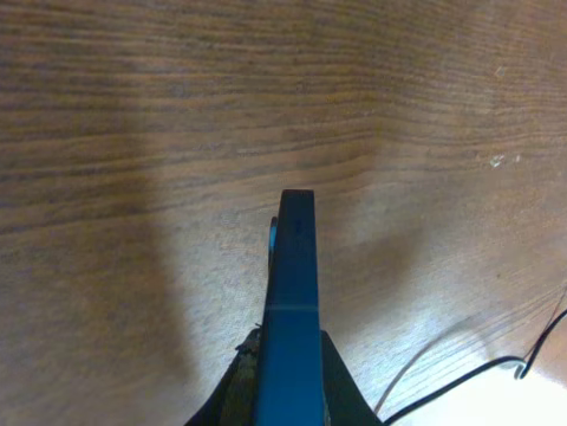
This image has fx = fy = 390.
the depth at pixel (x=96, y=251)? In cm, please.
About 12 centimetres.
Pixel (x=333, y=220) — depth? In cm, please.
It's 18 centimetres away.
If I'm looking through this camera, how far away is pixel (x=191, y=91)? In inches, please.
5 inches, roughly.
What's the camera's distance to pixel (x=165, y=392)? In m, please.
Estimated at 0.15 metres.
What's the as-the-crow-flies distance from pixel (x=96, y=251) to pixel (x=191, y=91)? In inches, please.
The distance is about 2 inches.
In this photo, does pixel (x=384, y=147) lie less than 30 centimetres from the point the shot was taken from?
yes
